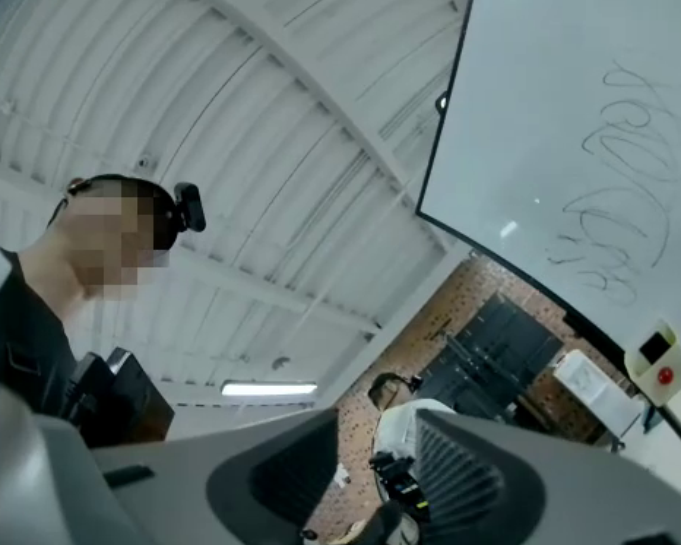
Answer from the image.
How far is pixel (494, 358) away from pixel (291, 326) in feet? -> 7 ft
How far is pixel (458, 298) away from pixel (466, 222) in feet? -> 7 ft
How far is pixel (241, 244) away from pixel (447, 290) in feet? -> 8 ft
How far is pixel (458, 298) from where the picture was taken in feet? -> 8 ft
